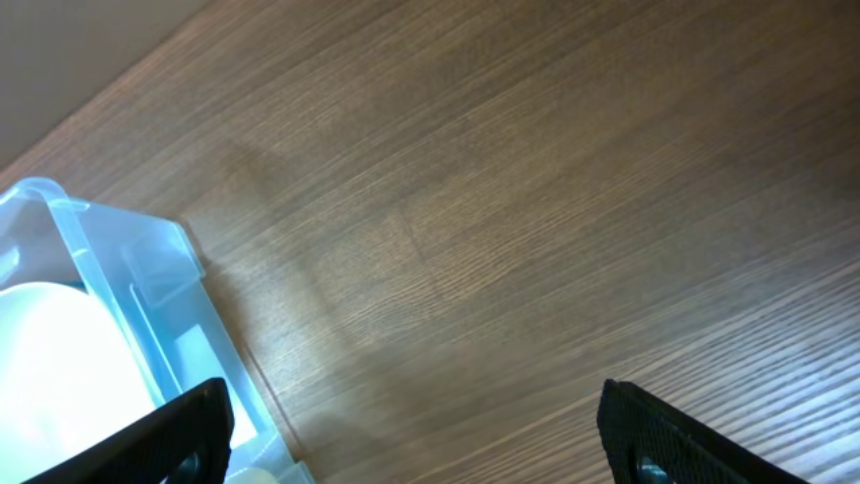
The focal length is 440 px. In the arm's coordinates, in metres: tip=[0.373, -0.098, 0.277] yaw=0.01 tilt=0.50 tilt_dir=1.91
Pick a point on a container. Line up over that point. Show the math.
Container: pixel (114, 253)
Going straight down, the gripper lands at: (484, 294)
Error right in the image ≈ -0.280 m
Error up in the image ≈ 0.034 m
Image right, in the arm's axes = (cos(yaw), sin(yaw)) = (cos(0.01), sin(0.01)) = (1.000, 0.010)
Image up, in the arm's axes = (-sin(yaw), cos(yaw)) = (-0.010, 1.000)
Move = error right × image right + error up × image up = -0.280 × (1.000, 0.010) + 0.034 × (-0.010, 1.000) = (-0.280, 0.031) m
Goal = tip + move = (0.373, -0.098) + (-0.280, 0.031) = (0.093, -0.067) m
Length of the move = √((-0.280)² + 0.031²) = 0.282 m
Lined up to begin with (within 0.02 m)? 0.282 ≥ 0.02, so no
